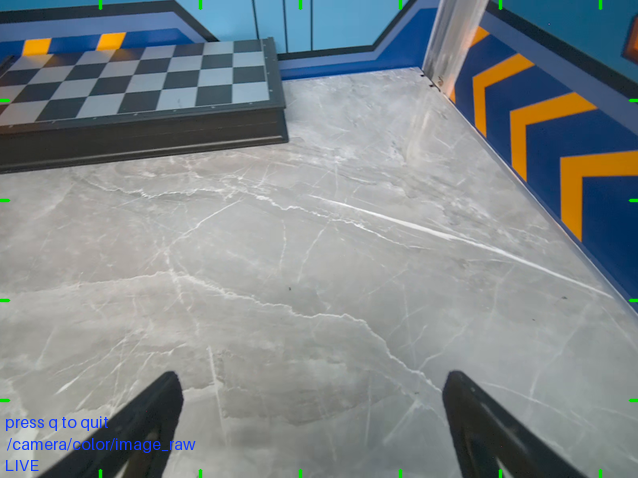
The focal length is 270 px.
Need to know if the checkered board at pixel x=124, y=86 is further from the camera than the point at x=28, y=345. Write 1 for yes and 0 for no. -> 1
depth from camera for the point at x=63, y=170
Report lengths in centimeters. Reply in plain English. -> From where the picture was taken, the point at x=63, y=170 is about 25.4 centimetres away.
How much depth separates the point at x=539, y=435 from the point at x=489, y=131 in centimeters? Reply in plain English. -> In this image, the point at x=489, y=131 is behind the point at x=539, y=435 by roughly 21.3 centimetres.
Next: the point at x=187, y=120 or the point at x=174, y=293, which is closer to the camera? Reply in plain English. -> Of the point at x=187, y=120 and the point at x=174, y=293, the lower depth value goes to the point at x=174, y=293.
